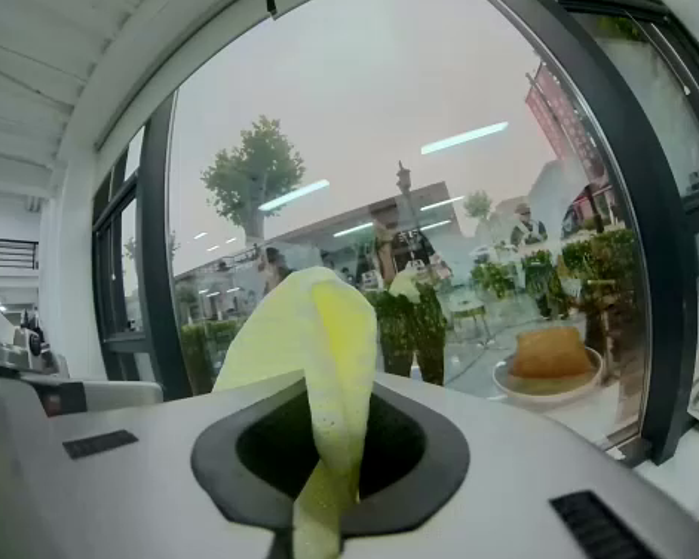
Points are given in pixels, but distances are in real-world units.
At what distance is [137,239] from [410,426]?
3.700ft

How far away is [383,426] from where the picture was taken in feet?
0.305

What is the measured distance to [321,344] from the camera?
0.286 ft

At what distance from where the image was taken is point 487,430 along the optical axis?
78 millimetres

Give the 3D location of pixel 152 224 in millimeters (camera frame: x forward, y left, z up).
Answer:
(759, 863, 219)

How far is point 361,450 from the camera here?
97 mm

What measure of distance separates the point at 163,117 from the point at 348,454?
59.75 inches

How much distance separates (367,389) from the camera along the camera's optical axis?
92 mm

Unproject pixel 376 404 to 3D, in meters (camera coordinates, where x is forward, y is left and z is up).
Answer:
(0.094, -0.012, -0.056)

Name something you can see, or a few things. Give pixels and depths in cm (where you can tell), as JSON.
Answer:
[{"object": "yellow cloth", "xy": [316, 347], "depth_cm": 8.7}, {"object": "black frame post", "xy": [634, 209]}]

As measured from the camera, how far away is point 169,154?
83.7cm

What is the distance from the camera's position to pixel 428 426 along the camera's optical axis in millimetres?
83

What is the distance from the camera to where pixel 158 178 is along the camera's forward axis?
78.2 cm
